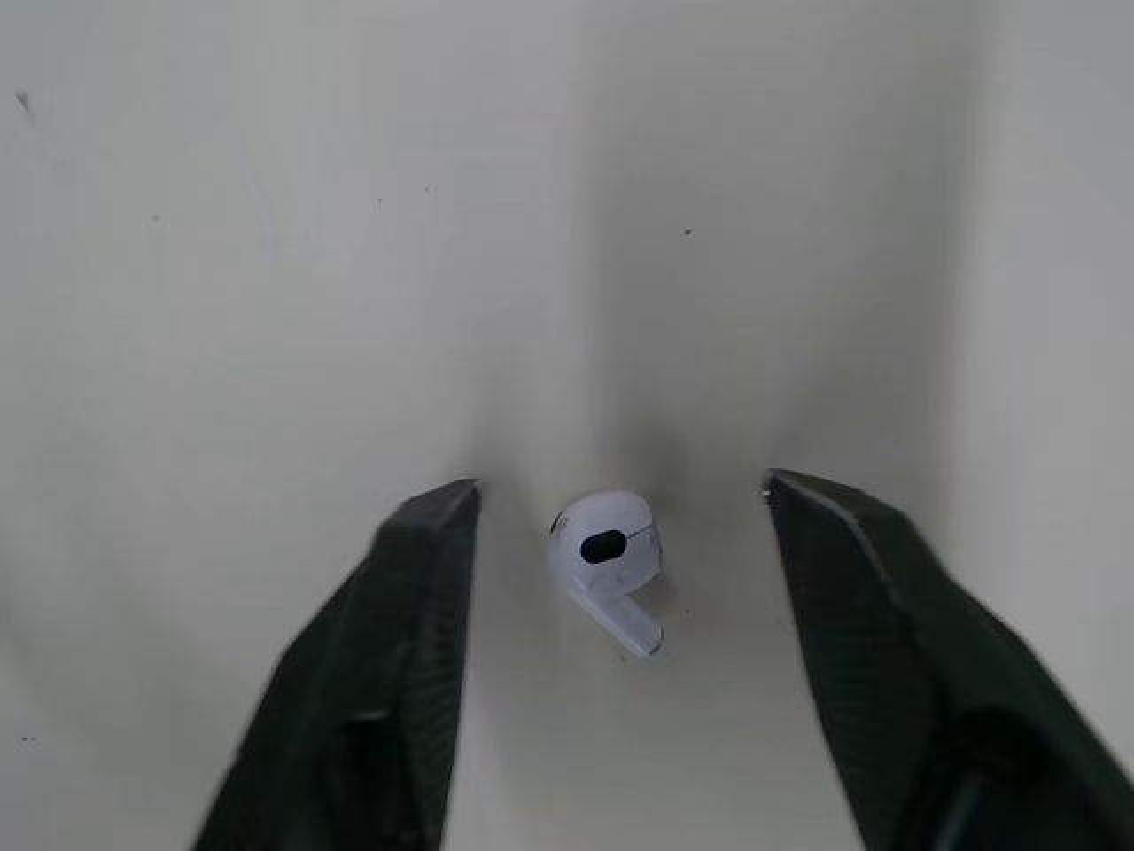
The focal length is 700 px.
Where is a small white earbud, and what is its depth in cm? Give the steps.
Pixel: (605, 548)
Endpoints: (601, 491), (607, 628)
Apparent size = √((607 - 601)² + (628 - 491)²) = 137 px
Physical size ≈ 2.1 cm
Distance from the camera = focal length · physical size / apparent size = 700 · 2.1 / 137 = 10.7 cm
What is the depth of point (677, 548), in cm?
10.5
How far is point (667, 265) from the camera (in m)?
0.09
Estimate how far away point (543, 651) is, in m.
0.11
